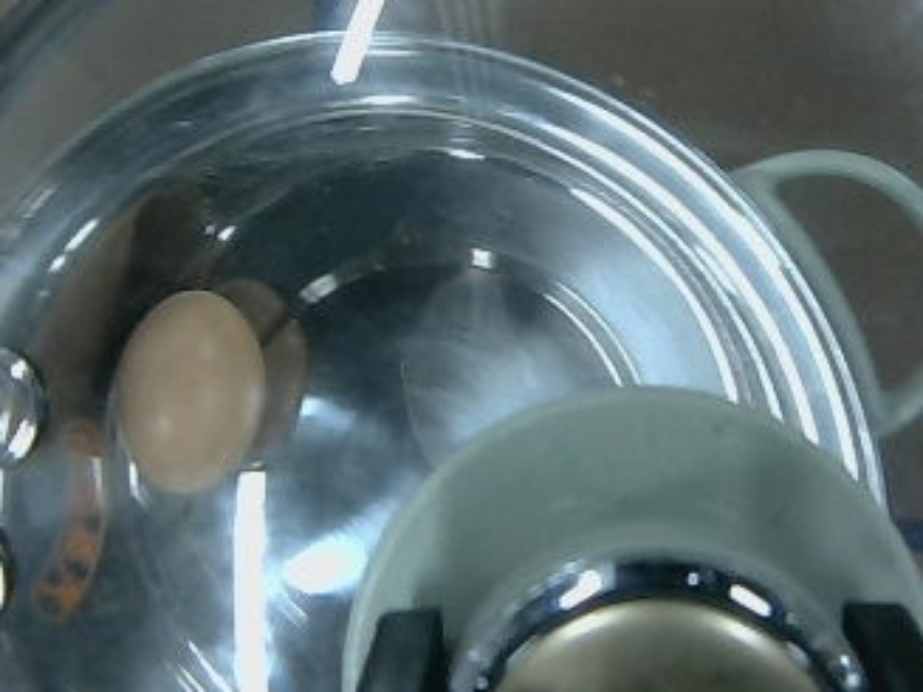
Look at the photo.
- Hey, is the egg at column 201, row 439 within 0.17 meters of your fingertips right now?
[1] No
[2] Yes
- [2]
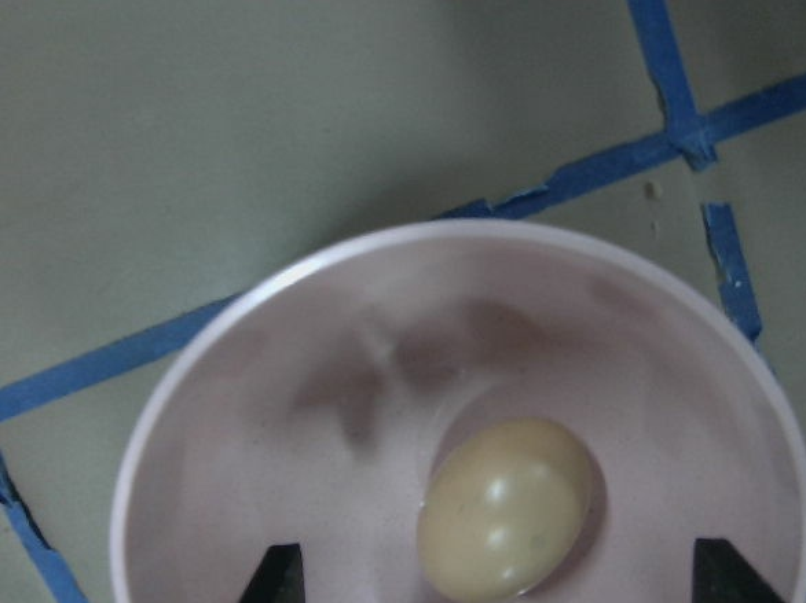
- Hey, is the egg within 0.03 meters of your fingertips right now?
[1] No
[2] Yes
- [2]
